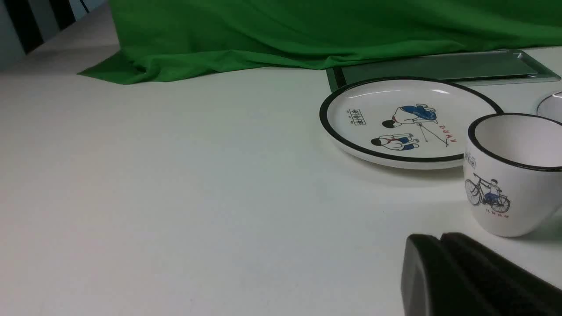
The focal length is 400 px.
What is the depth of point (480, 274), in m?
0.094
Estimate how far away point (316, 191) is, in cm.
35.9
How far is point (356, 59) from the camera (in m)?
0.587
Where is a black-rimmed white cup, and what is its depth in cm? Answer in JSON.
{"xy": [513, 176], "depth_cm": 25.5}
